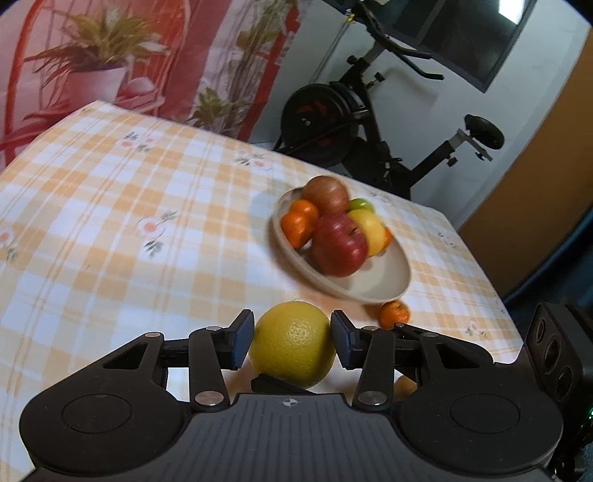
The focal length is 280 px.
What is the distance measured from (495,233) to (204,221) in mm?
921

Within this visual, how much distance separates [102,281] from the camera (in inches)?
7.57

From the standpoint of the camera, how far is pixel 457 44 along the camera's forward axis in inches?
40.37

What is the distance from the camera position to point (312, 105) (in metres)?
1.314

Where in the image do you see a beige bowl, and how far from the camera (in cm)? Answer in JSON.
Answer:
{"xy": [382, 286], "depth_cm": 33.1}

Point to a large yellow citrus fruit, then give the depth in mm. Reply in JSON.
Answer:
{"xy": [293, 343], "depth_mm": 139}

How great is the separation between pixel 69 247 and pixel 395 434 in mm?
272

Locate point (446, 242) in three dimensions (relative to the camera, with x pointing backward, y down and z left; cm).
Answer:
(-54.2, -1.9, -34.2)

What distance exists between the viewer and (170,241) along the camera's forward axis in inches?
9.97

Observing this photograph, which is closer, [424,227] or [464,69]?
[424,227]

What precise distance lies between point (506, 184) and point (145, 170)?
977mm

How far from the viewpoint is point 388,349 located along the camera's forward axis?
8.6 centimetres

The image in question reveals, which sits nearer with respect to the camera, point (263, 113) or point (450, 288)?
point (450, 288)

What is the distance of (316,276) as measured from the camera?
272 mm

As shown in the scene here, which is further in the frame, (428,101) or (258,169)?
(428,101)

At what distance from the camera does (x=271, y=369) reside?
0.139m

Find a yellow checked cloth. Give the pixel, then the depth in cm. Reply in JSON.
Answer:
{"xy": [130, 223], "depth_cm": 24.6}

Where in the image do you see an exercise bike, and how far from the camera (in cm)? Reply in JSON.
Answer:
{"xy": [371, 122], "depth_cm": 119.1}

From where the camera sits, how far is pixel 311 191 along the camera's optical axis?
0.342 metres

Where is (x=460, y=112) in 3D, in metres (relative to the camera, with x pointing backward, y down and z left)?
(-1.112, -0.723, -0.886)

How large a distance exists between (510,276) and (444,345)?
989 mm
